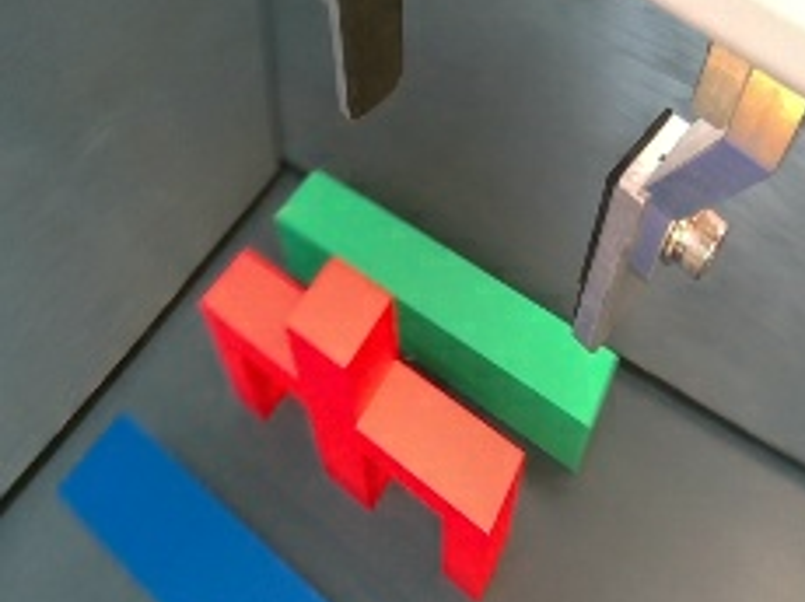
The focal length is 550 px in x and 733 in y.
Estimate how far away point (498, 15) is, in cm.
33.4
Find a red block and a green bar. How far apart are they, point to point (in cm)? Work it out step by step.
Red block: at (330, 344), depth: about 20.6 cm
Green bar: at (463, 327), depth: about 28.7 cm
Offset in the image plane: about 5.4 cm
Depth offset = 28.7 - 20.6 = 8.1 cm
Distance = sqrt(offset in the image plane^2 + depth offset^2) = sqrt(5.4^2 + 8.1^2) = 9.7 cm
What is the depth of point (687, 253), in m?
0.116
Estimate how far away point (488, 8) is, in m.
0.336
